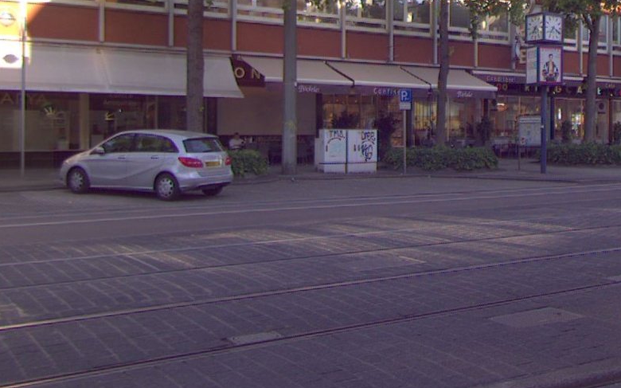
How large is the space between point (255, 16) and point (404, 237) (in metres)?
20.8

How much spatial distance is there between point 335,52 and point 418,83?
351 centimetres

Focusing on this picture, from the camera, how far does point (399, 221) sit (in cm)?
1134

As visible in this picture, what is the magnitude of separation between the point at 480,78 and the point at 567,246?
24.4 metres

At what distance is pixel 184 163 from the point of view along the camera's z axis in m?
18.7

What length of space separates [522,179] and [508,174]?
1.71 m

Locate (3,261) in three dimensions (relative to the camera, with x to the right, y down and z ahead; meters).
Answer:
(-3.01, 0.63, 8.65)

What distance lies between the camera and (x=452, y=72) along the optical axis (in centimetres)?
3234

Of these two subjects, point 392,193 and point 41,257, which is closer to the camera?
point 41,257

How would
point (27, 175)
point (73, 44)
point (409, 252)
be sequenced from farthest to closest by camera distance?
point (73, 44), point (27, 175), point (409, 252)

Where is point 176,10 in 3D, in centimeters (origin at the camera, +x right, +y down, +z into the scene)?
(-453, -610, 2789)

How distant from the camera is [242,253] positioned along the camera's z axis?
884 centimetres

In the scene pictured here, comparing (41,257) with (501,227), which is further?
(501,227)

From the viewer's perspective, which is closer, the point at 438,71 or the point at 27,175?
the point at 27,175

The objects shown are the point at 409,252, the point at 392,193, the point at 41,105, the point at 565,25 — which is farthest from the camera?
the point at 41,105

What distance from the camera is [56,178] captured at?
21741 mm

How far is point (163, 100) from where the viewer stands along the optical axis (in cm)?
3005

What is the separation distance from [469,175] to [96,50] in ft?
41.6

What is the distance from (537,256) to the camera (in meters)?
8.10

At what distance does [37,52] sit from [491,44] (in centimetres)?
1886

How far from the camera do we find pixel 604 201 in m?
13.8

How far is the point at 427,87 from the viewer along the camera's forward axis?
35407 millimetres

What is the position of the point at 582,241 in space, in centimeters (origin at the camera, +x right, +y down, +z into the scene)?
(326, 57, 912)
